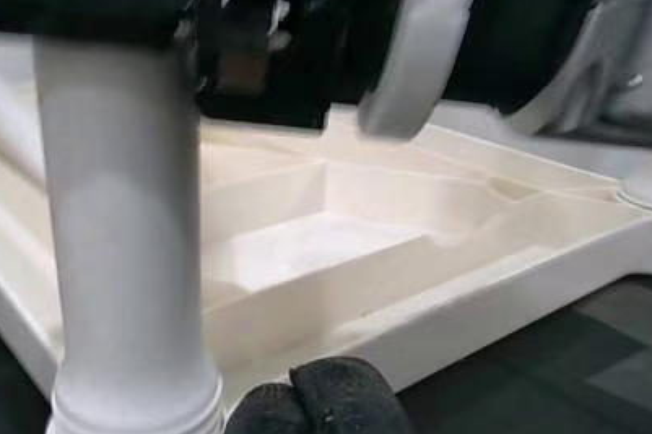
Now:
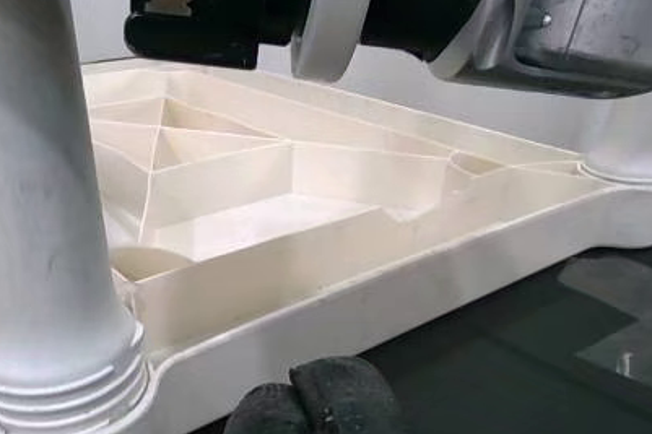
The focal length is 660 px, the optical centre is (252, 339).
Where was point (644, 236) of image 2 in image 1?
out of view
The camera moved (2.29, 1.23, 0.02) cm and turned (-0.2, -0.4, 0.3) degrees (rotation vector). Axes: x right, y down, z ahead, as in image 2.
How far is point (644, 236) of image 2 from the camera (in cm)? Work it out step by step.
In image 1: out of view, so can't triangulate
Estimated depth: about 35.0 cm
